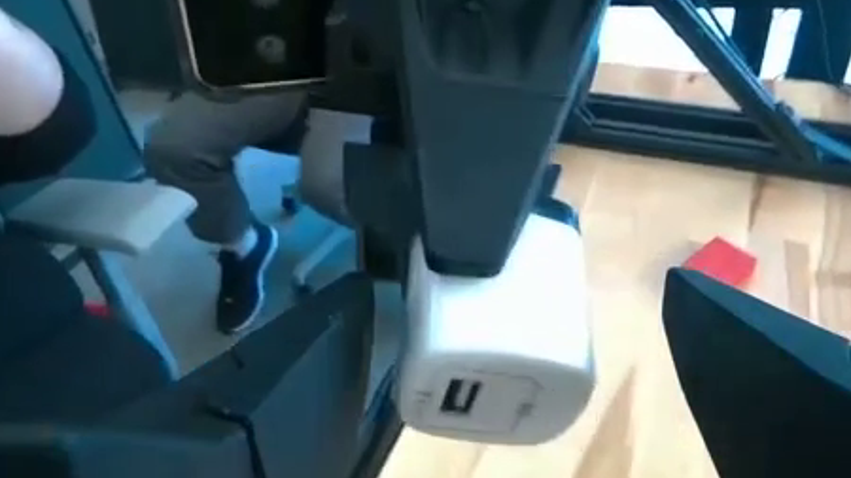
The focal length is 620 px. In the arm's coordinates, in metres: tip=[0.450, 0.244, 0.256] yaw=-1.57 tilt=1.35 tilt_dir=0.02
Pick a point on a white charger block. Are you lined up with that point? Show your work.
White charger block: pixel (490, 329)
Spot straight below the gripper: (533, 291)
Error right in the image ~ -0.007 m
Error up in the image ~ -0.010 m
Image right, in the arm's axes = (cos(yaw), sin(yaw)) = (cos(-1.57), sin(-1.57)) = (0.001, -1.000)
Image up, in the arm's axes = (-sin(yaw), cos(yaw)) = (1.000, 0.001)
Move = error right * image right + error up * image up = -0.007 * (0.001, -1.000) + (-0.010) * (1.000, 0.001) = (-0.010, 0.007) m
Goal = tip + move = (0.450, 0.244) + (-0.010, 0.007) = (0.440, 0.251) m
Length of the move = sqrt((-0.010)**2 + 0.007**2) = 0.012 m
Lined up (within 0.02 m)? 0.012 < 0.02, so yes
